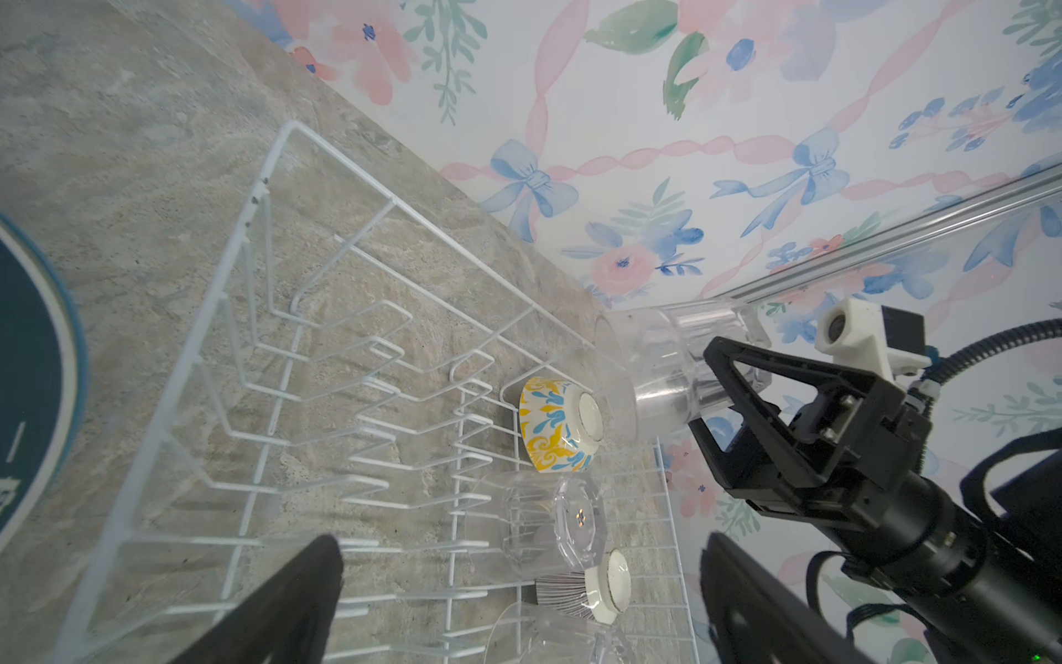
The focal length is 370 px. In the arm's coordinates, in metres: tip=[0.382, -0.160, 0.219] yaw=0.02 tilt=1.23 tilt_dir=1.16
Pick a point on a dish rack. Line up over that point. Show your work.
Dish rack: at (333, 420)
Spot straight below the gripper: (235, 578)
Gap right in the image ≈ 0.030 m
Gap up in the image ≈ 0.093 m
Image right, in the arm's axes = (cos(yaw), sin(yaw)) = (cos(0.02), sin(0.02)) = (1.000, 0.020)
Image up, in the arm's axes = (-sin(yaw), cos(yaw)) = (-0.020, 1.000)
Move = gap right · image right + gap up · image up = 0.030 · (1.000, 0.020) + 0.093 · (-0.020, 1.000) = (0.028, 0.094) m
Target = tip + move = (0.382, -0.160) + (0.028, 0.094) = (0.410, -0.066) m
Distance to move = √(0.028² + 0.094²) = 0.098 m
Already lined up (within 0.02 m)? 0.098 ≥ 0.02, so no
